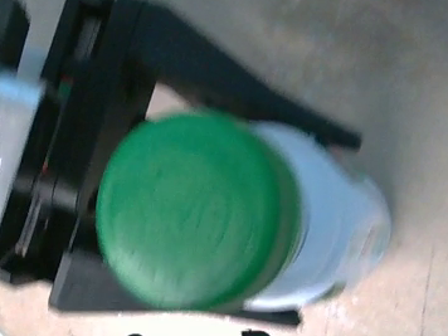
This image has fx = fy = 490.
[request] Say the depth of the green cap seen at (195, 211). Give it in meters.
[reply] 0.090
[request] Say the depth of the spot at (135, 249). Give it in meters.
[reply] 0.093
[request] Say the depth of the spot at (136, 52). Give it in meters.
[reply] 0.149
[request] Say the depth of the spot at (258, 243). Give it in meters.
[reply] 0.087
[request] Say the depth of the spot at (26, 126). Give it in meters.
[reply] 0.091
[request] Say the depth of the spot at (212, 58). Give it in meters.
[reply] 0.152
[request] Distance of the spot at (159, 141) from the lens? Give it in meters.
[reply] 0.094
